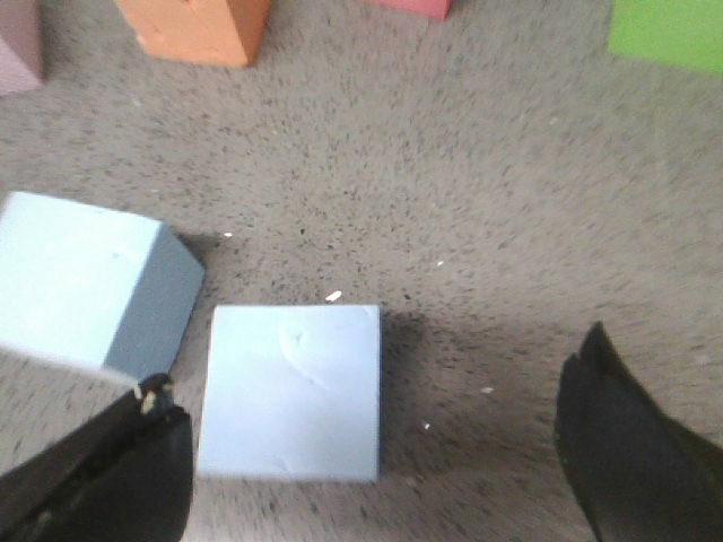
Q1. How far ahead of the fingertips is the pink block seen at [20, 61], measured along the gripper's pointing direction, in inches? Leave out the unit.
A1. 8.1

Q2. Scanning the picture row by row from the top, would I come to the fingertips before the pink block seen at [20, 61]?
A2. no

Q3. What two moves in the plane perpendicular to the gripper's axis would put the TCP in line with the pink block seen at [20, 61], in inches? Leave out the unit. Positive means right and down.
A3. -6.8, -2.6

